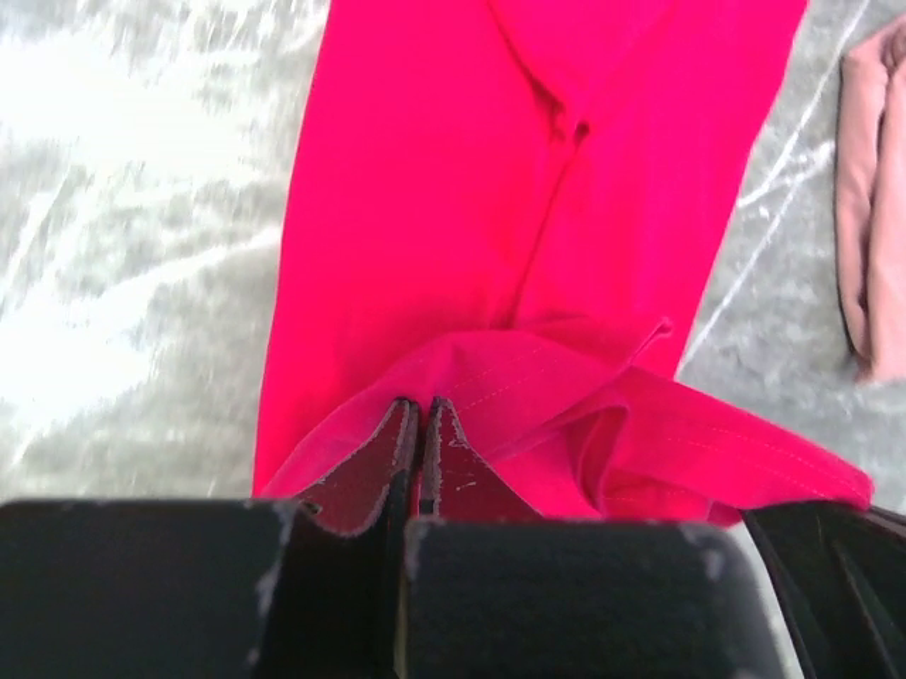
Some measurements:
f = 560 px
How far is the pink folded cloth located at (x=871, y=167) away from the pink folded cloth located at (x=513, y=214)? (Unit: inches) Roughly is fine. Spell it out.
nine inches
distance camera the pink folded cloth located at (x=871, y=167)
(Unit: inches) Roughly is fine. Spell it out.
thirteen inches
